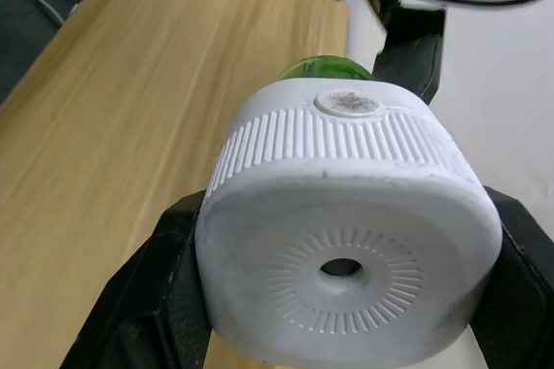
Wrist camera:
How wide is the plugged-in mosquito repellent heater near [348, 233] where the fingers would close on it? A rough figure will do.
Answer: 5 cm
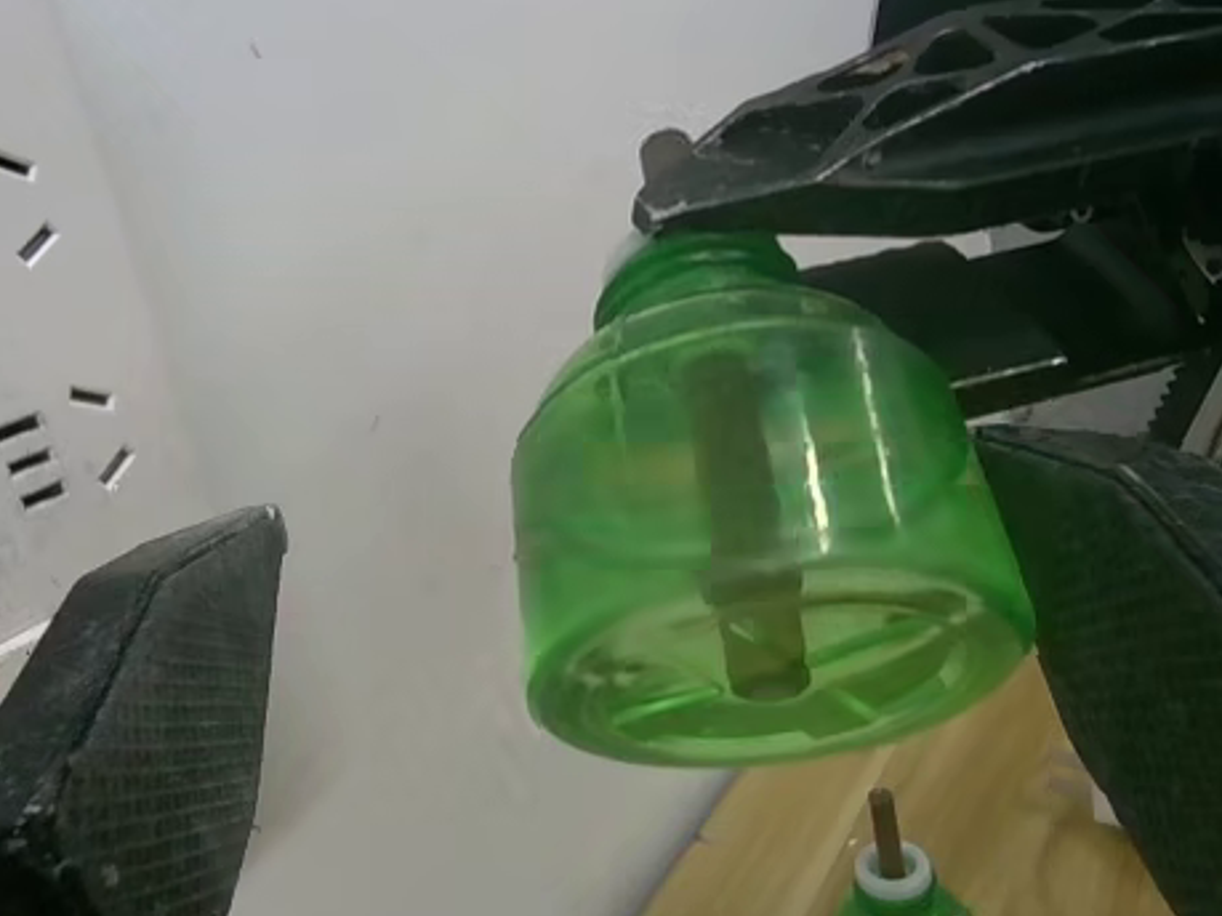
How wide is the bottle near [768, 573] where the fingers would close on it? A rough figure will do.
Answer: 4 cm
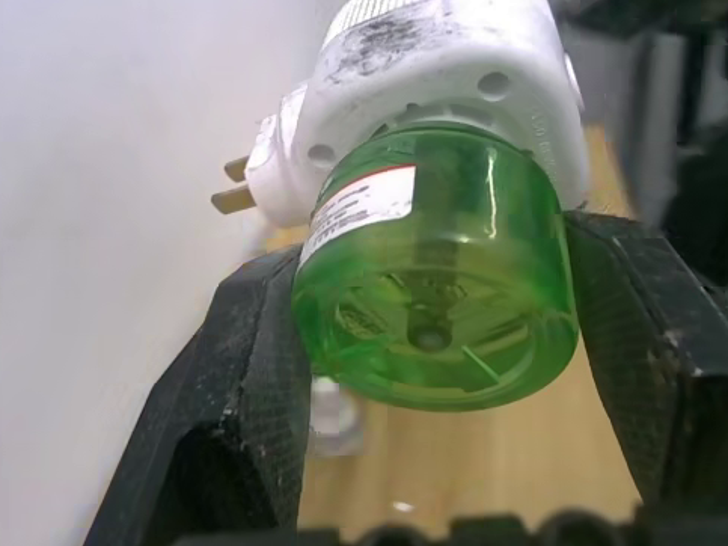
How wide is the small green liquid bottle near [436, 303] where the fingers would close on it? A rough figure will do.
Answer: 4 cm
